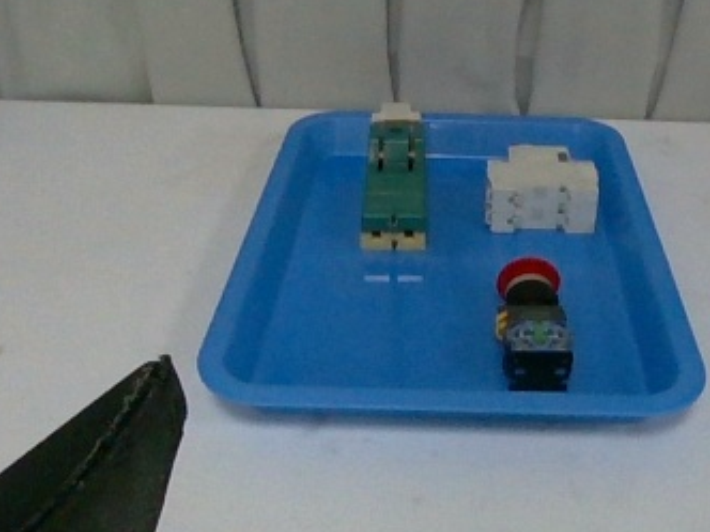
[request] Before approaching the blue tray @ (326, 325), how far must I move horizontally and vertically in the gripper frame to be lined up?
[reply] 7.5 centimetres to the left, 25.8 centimetres down
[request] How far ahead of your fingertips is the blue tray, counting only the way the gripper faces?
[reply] about 32.7 centimetres
